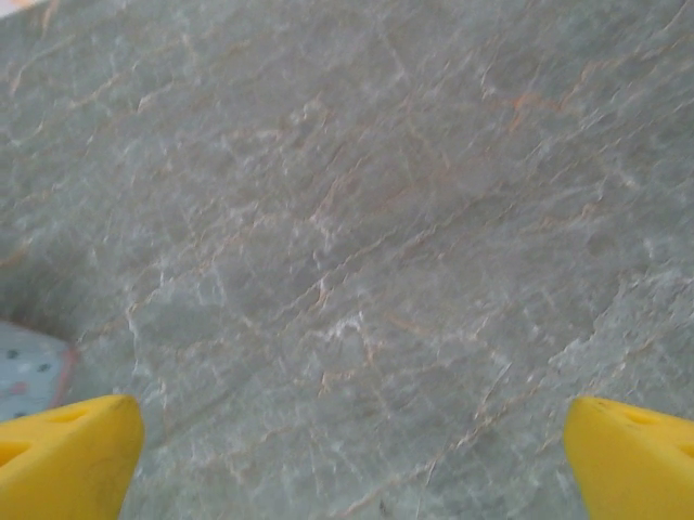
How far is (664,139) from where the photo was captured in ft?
0.82

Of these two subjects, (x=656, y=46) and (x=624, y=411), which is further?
(x=656, y=46)

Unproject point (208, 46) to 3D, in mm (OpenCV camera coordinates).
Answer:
(-115, -170, 339)

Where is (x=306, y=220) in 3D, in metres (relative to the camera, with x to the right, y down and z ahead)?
(-0.030, -0.024, 0.283)

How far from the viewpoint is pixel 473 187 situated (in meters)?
0.27

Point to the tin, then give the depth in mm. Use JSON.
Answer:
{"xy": [27, 379], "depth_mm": 270}

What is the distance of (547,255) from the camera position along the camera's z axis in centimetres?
24.7

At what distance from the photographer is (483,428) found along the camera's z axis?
231 mm

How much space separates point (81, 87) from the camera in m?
0.36

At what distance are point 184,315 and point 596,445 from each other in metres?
0.26

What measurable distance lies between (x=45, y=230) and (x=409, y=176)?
0.922 feet

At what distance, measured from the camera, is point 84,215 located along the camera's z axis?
0.32m

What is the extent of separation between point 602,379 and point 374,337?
0.12 meters

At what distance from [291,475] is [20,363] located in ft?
0.62

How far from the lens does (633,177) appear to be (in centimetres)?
24.8

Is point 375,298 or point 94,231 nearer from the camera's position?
point 375,298

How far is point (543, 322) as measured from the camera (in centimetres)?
23.8

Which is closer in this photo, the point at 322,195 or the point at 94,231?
the point at 322,195
